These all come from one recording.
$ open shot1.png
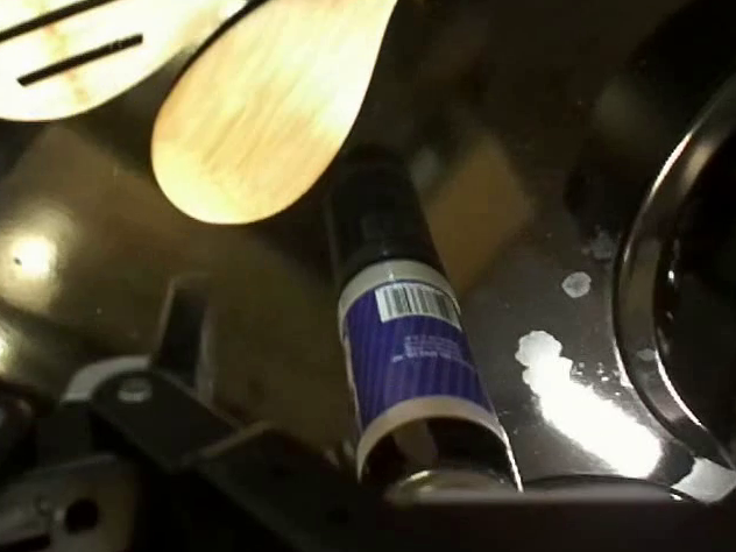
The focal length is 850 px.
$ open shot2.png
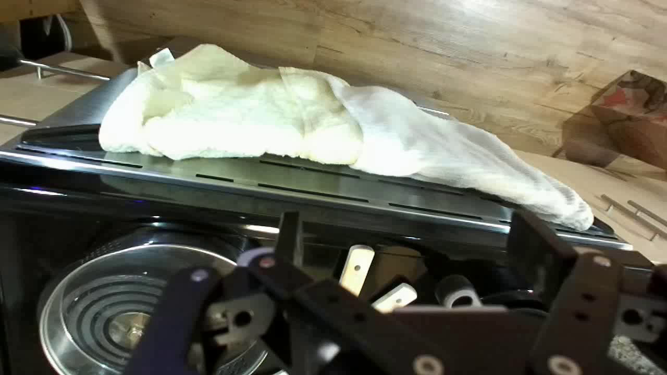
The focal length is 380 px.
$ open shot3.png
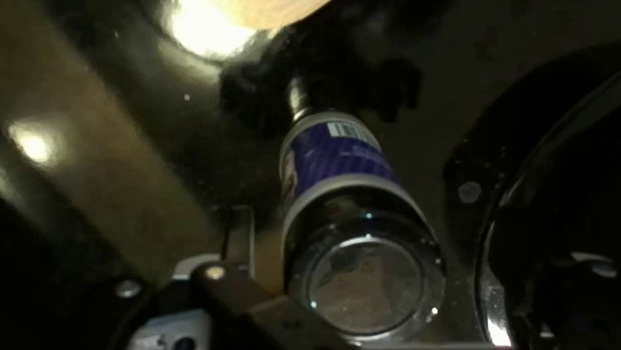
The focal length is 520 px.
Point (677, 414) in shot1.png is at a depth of 37.7cm.
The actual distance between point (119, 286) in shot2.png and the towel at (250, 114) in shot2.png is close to 21.3cm.
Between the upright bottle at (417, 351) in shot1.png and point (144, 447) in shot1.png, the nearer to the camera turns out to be point (144, 447) in shot1.png.
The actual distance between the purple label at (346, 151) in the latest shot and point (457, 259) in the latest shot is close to 11.7cm.
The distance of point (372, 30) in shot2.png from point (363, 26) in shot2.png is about 3.1cm.
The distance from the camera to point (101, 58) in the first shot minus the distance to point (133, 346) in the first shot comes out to -6.9cm.
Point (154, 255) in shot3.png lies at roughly 25.9cm from the camera.
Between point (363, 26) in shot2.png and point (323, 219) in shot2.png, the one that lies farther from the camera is point (363, 26) in shot2.png.
